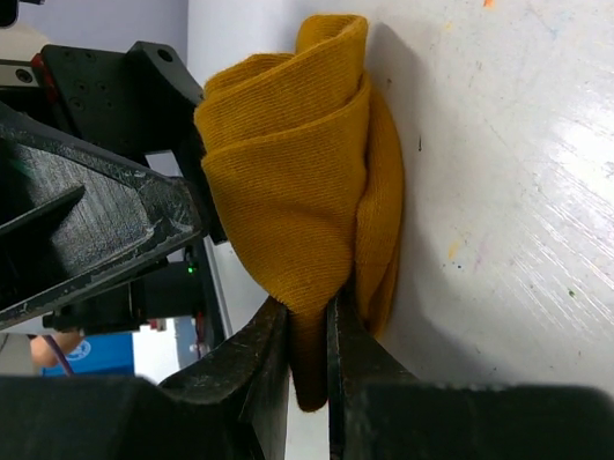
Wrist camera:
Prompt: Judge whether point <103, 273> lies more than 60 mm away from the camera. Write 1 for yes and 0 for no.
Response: 1

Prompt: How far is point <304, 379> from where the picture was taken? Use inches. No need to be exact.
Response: approximately 5 in

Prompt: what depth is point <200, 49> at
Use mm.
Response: approximately 467 mm

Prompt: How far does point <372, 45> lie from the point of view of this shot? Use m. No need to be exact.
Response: approximately 0.14 m

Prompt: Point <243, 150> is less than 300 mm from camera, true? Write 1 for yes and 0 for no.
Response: 1

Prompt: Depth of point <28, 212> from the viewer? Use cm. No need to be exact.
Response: approximately 13 cm

